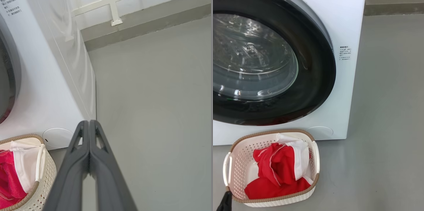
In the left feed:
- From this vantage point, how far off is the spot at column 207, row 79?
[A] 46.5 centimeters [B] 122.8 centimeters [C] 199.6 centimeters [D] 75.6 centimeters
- D
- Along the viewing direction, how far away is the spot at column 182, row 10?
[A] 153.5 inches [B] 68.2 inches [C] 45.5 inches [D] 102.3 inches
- C
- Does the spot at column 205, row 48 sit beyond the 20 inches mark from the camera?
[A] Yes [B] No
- A
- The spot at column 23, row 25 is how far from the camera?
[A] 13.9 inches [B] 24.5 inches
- A
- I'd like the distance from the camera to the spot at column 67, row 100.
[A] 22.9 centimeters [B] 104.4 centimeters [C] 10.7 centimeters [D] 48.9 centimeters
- D
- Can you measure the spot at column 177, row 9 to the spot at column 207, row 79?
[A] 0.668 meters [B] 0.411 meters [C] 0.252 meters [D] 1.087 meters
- A
